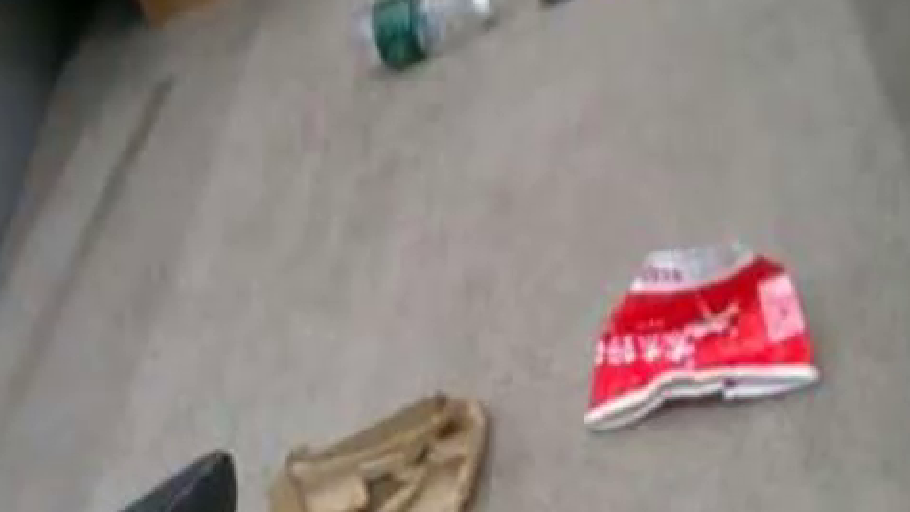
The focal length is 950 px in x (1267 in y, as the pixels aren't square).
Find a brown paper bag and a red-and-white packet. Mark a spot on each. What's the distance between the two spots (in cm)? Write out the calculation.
Brown paper bag: at (395, 478), depth ≈ 70.7 cm
Red-and-white packet: at (707, 325), depth ≈ 68.6 cm
Gap across the image ≈ 24.3 cm
Depth gap = 70.7 - 68.6 = 2.1 cm
Distance = √(gap across the image² + depth gap²) = √(24.3² + 2.1²) = 24.4 cm
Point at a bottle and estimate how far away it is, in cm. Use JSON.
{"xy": [401, 27], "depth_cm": 114.2}
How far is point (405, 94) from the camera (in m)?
1.133
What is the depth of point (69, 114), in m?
1.528
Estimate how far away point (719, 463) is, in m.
0.641
